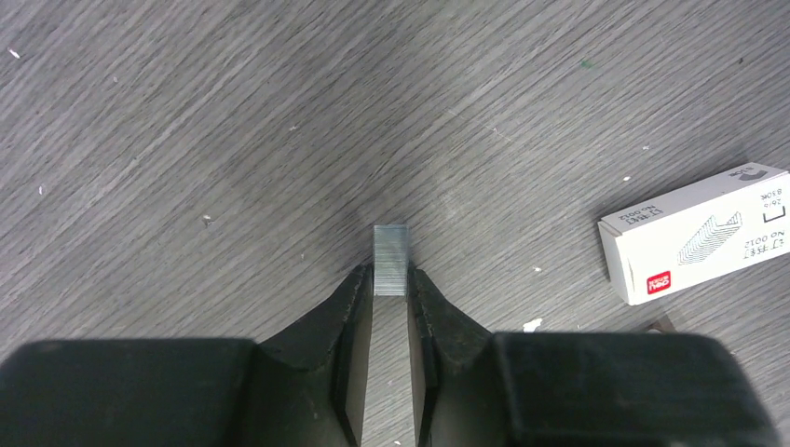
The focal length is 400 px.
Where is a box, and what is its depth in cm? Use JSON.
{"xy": [698, 233], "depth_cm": 13.0}
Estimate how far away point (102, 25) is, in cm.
11.6
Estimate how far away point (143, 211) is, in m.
0.14
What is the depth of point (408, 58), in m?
0.12
